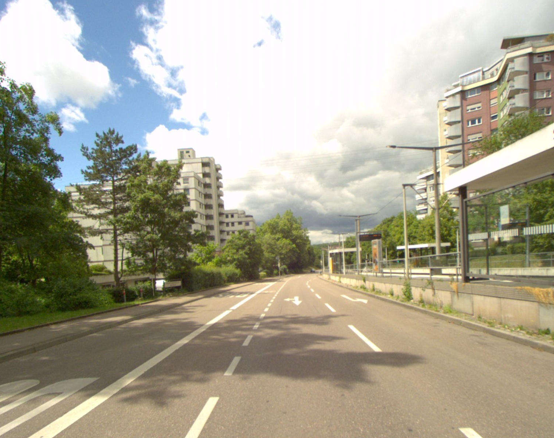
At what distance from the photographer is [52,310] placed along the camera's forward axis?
1533cm

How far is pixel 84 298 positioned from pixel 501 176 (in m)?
17.2

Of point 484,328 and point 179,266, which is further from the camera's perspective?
point 179,266

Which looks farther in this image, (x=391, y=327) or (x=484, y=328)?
(x=391, y=327)

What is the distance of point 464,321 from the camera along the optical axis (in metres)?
8.56

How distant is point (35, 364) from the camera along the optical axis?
256 inches

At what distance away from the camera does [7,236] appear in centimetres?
1614

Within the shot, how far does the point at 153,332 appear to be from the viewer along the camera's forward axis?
31.4 ft

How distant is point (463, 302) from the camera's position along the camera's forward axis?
8.95 metres

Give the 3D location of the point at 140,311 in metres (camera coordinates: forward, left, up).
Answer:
(14.41, 6.00, -4.09)

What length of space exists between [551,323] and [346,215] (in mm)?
47493

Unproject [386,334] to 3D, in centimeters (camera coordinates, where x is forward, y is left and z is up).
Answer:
(779, -271, -285)

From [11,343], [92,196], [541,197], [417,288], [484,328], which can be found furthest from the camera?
[541,197]

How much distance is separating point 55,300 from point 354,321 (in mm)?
14382

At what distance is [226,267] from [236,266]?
14.7ft

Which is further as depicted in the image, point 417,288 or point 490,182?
point 417,288

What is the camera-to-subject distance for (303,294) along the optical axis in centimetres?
2180

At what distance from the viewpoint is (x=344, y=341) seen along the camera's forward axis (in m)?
7.33

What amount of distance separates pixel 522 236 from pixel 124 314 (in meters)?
13.7

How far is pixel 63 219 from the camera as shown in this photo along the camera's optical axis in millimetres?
18131

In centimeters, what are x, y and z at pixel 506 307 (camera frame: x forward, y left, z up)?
(710, -517, -199)

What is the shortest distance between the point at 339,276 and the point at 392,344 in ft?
95.7

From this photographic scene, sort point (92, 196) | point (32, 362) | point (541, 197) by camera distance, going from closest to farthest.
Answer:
point (32, 362), point (92, 196), point (541, 197)
